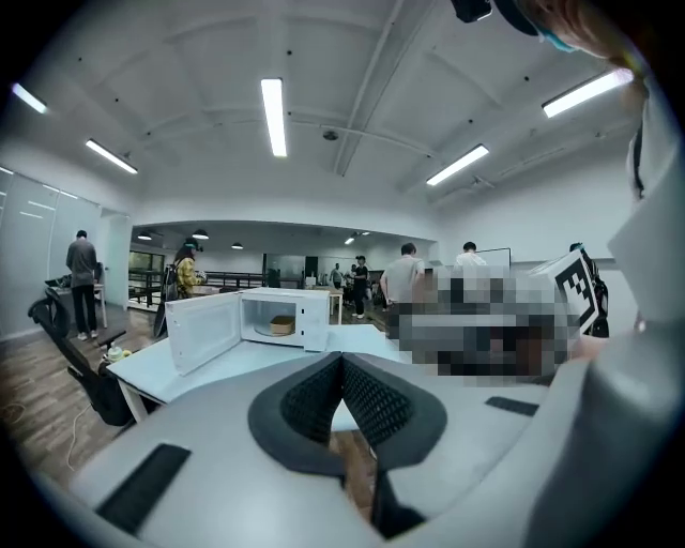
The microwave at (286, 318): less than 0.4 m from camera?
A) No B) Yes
A) No
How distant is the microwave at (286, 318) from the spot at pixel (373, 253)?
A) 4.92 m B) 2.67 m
A) 4.92 m
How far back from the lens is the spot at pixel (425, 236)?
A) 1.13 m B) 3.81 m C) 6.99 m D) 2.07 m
B) 3.81 m
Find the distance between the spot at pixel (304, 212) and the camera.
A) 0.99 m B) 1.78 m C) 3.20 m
C) 3.20 m
